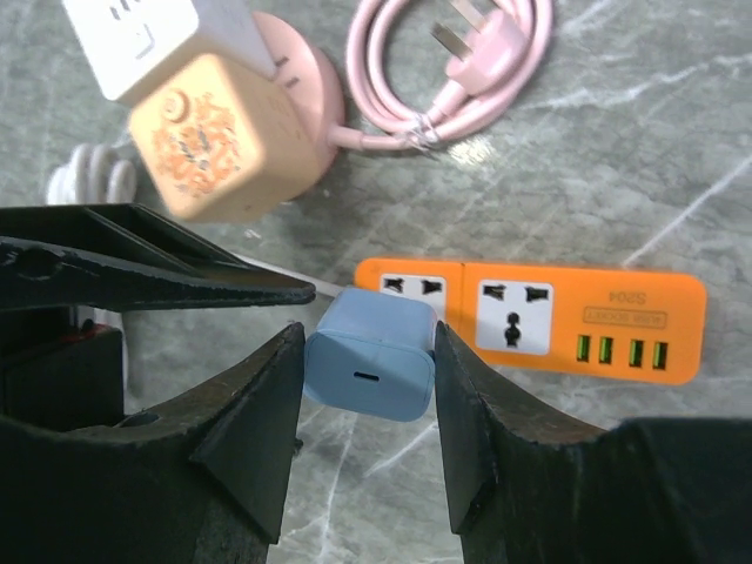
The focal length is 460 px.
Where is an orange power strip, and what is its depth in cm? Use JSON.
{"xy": [593, 322], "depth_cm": 20.6}
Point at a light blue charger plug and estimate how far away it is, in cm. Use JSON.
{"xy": [369, 351], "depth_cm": 14.3}
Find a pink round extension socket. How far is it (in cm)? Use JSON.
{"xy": [309, 79], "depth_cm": 23.8}
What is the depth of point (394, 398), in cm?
14.6
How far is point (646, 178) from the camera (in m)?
0.221
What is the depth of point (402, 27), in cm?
24.9
